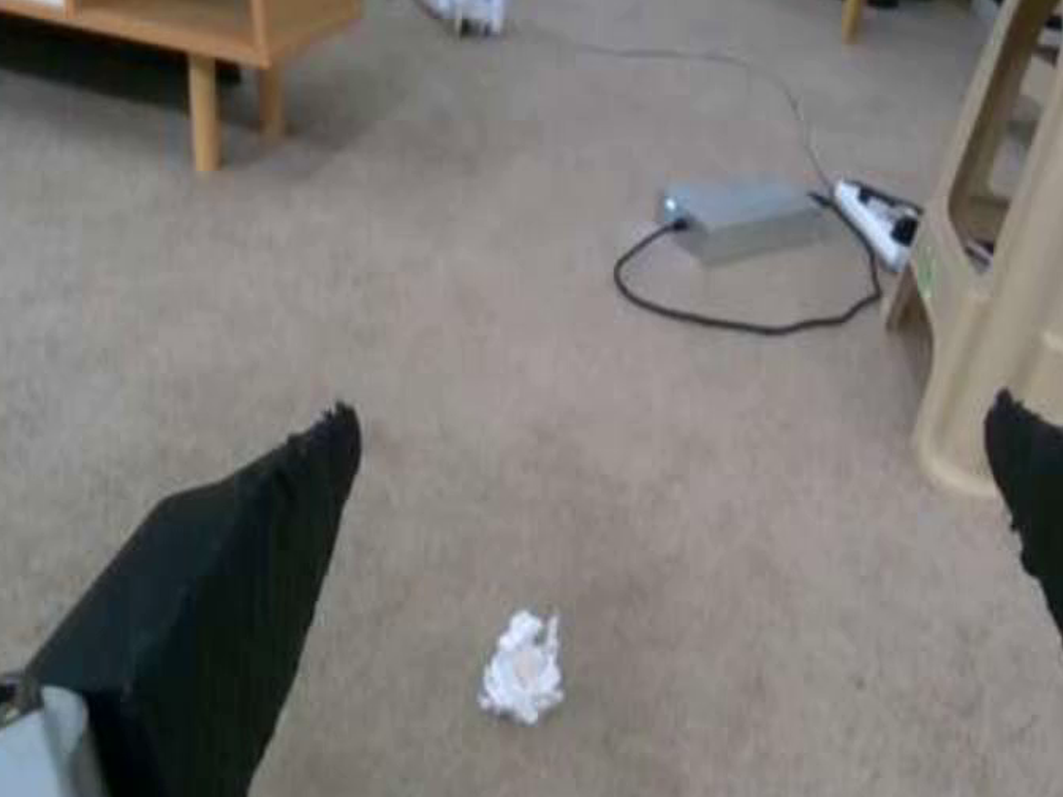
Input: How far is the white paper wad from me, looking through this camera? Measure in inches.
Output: Roughly 22.2 inches from the viewpoint.
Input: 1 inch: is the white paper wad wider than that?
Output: yes
